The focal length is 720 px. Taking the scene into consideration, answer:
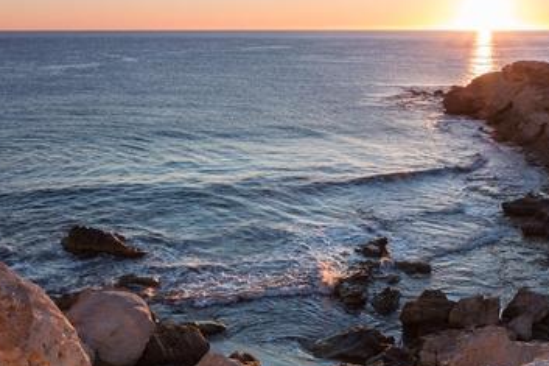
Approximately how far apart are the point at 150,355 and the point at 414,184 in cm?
2442

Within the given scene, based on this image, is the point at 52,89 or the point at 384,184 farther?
the point at 52,89

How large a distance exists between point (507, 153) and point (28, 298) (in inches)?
1567

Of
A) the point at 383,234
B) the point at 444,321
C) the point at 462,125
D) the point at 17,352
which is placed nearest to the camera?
the point at 17,352

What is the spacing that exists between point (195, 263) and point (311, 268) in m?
3.98

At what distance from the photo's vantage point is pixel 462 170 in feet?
131

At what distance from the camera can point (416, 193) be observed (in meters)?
35.1

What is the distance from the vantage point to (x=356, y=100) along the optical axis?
7780cm

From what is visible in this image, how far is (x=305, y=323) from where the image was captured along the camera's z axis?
19718mm

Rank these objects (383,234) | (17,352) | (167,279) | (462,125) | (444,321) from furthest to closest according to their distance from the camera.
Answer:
(462,125) → (383,234) → (167,279) → (444,321) → (17,352)

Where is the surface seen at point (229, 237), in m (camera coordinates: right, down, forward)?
(-1.71, 2.08, 27.39)

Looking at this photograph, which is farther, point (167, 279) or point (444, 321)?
point (167, 279)

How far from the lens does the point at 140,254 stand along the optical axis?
82.7 ft

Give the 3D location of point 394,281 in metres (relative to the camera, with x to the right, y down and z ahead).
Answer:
(3.79, 3.10, 22.59)

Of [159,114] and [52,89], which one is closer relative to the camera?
[159,114]

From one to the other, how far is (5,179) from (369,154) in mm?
21689

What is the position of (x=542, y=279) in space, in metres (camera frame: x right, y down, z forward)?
(8.49, 3.06, 22.57)

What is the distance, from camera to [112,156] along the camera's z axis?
4318cm

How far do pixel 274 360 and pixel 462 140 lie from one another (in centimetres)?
3618

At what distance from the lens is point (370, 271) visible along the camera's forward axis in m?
23.4

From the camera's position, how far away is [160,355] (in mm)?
15174

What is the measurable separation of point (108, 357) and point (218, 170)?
2534cm

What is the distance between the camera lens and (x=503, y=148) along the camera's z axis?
46.1 m
